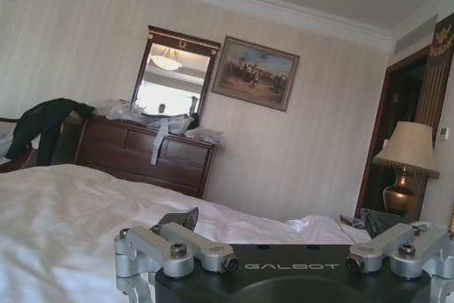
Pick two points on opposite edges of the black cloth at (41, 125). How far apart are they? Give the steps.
True size ≈ 34.2 cm
Endpoints: (25, 112), (58, 139)
Apparent size = √((58 - 25)² + (139 - 112)²) = 43 px
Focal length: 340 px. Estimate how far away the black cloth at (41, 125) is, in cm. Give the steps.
Depth = focal length · true size / apparent size = 340 · 34.2 / 43 = 270.4 cm
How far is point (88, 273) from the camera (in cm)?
57.0
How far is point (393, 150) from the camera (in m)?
2.320
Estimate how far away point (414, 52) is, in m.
3.155
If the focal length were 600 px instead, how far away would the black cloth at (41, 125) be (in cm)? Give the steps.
Depth = focal length · true size / apparent size = 600 · 34.2 / 43 = 477.2 cm
